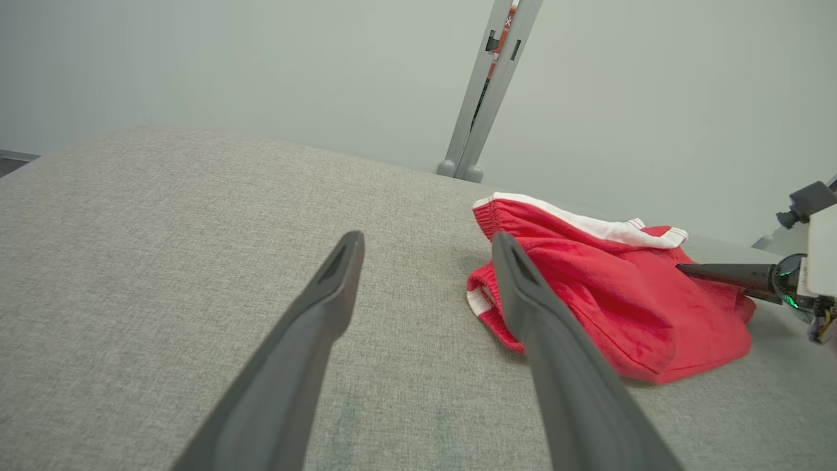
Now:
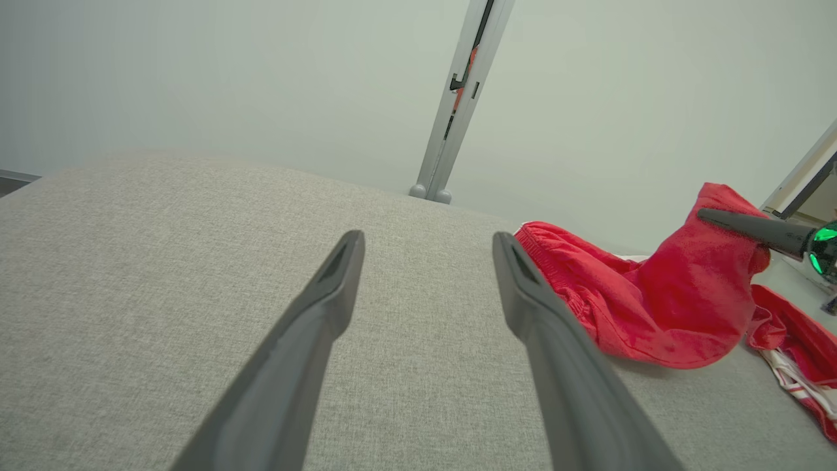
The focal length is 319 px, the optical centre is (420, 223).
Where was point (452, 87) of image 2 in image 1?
[489, 48]
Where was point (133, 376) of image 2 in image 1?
[118, 442]
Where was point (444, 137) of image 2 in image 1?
[478, 105]
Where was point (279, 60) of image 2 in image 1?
[292, 19]
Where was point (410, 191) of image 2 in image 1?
[439, 168]
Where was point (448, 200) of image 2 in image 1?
[480, 177]
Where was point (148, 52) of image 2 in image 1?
[148, 15]
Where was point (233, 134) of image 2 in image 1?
[244, 106]
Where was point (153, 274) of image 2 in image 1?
[146, 290]
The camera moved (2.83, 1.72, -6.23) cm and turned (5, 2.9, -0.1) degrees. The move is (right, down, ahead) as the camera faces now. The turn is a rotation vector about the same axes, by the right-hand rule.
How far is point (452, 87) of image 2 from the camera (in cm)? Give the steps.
In image 1: (489, 48)
Lens distortion: small
Corrected for the turn = (489, 48) rotated by (-5, -2.9, 0.1) degrees = (470, 84)
Parallax in x = 470 - 452 = 18 px
Pixels from centre = 470 - 420 = 50 px
Depth = (focal length · move right - pixels from centre · move ahead) / parallax = (319 · 2.83 - 50 · (-6.23)) / 18 = (902.77 - (-311.5)) / 18 = 1214.27 / 18 = 67.5 cm
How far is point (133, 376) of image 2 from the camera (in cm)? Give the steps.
In image 1: (118, 442)
Lens distortion: too large to triangulate
Estimated depth ≈ 17.5 cm
